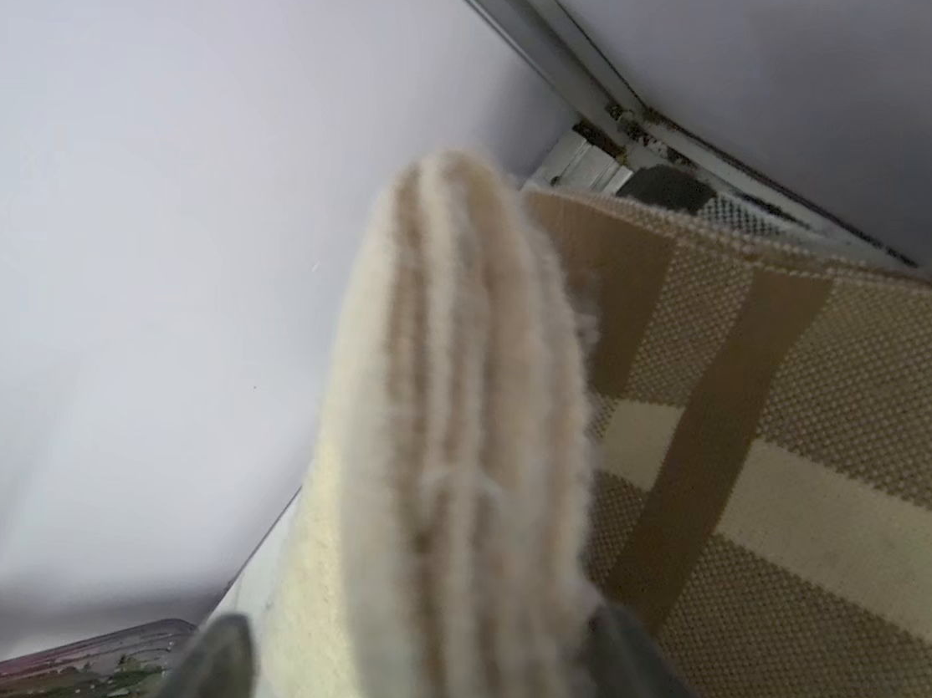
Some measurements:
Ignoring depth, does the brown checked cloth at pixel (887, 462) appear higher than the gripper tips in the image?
Yes.

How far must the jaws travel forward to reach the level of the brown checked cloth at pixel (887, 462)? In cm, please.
Around 6.6 cm forward.

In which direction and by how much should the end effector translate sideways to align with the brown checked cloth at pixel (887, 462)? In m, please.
It's 0.136 m to the right.

